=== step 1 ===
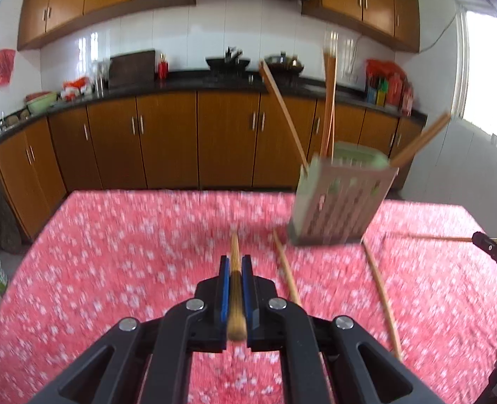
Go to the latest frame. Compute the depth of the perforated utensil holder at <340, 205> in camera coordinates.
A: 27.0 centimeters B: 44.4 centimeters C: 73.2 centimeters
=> A
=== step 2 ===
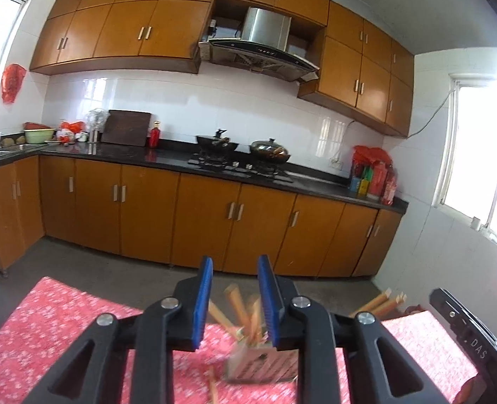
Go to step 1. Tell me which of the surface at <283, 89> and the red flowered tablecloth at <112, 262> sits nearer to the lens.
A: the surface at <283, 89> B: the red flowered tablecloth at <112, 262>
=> B
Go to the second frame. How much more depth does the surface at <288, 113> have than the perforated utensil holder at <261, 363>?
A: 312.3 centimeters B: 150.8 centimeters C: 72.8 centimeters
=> B
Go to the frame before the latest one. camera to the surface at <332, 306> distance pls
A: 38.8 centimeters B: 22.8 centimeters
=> B
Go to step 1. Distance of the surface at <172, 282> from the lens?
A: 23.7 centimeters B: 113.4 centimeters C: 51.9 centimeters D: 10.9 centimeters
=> A
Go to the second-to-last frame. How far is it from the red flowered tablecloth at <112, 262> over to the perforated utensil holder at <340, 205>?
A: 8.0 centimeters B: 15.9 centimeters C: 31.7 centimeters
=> C
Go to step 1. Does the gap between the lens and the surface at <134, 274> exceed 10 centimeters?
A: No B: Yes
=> B
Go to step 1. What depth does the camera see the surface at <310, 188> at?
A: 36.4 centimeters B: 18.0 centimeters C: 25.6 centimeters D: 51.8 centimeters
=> C
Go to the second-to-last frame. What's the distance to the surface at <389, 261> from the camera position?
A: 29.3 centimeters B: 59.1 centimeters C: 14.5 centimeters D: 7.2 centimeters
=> A
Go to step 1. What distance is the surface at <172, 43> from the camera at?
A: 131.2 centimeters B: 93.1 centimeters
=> A
